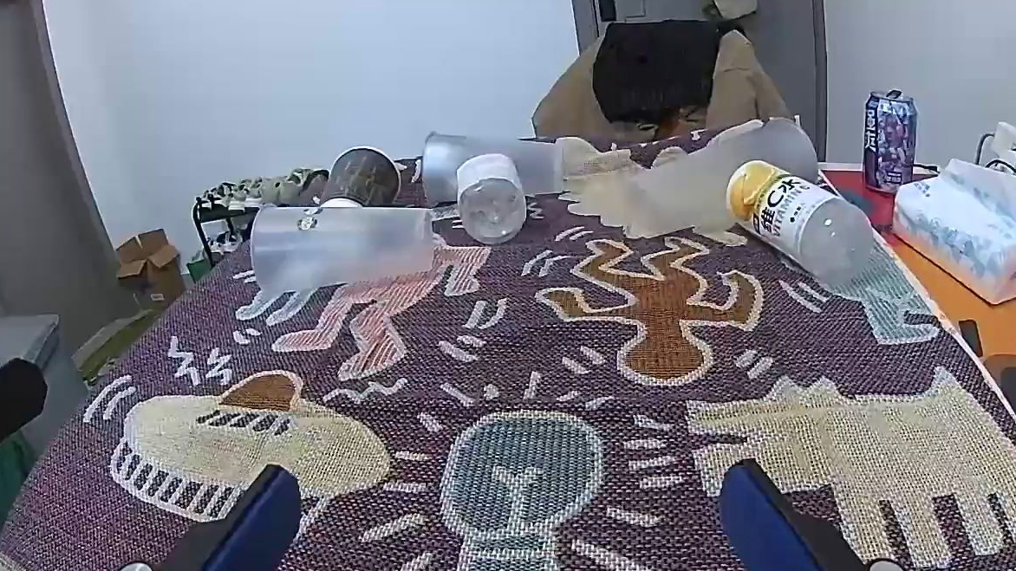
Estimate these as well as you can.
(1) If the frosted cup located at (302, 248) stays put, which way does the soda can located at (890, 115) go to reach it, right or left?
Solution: left
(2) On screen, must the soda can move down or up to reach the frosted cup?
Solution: down
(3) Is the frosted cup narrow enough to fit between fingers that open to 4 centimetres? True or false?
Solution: false
